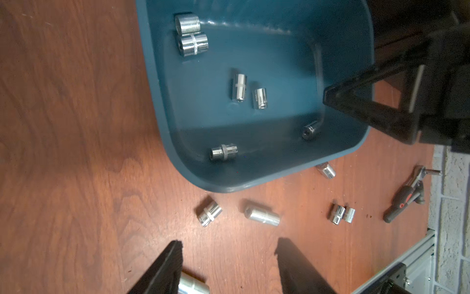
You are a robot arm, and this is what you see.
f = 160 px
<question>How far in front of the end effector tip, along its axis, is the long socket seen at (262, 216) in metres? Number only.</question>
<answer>0.085</answer>
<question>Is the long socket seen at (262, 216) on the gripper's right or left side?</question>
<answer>right</answer>
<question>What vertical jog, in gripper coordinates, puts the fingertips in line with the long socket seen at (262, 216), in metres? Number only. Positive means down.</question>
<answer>0.074</answer>
